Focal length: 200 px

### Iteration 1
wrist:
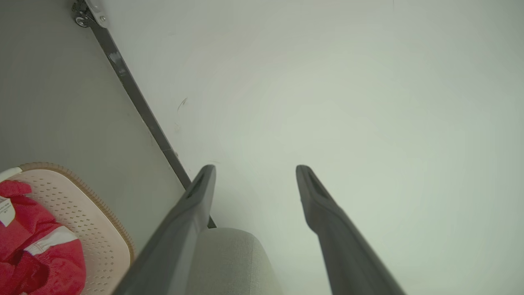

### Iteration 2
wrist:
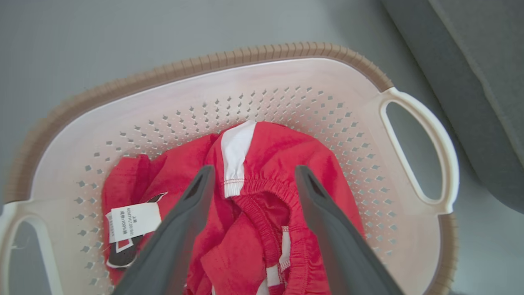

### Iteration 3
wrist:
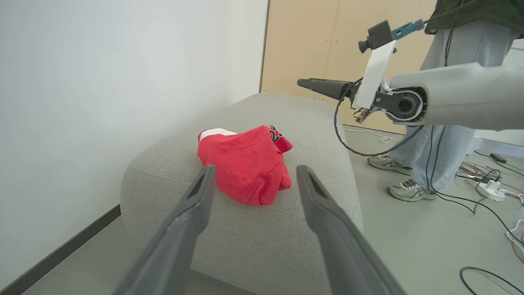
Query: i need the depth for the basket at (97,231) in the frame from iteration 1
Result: 395 millimeters
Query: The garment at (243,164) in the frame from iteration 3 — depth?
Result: 346 millimeters
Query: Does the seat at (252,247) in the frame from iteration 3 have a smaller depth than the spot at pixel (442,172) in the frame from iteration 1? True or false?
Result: true
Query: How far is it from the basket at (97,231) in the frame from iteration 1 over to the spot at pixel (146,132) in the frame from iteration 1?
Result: 449 millimeters
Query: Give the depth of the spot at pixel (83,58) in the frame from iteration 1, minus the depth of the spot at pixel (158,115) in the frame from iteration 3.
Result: -267 millimeters
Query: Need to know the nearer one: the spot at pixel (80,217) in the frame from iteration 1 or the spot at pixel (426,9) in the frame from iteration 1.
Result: the spot at pixel (80,217) in the frame from iteration 1
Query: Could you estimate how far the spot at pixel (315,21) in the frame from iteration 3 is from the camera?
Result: 1685 millimeters
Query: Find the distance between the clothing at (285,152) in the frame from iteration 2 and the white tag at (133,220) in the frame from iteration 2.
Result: 151 millimeters
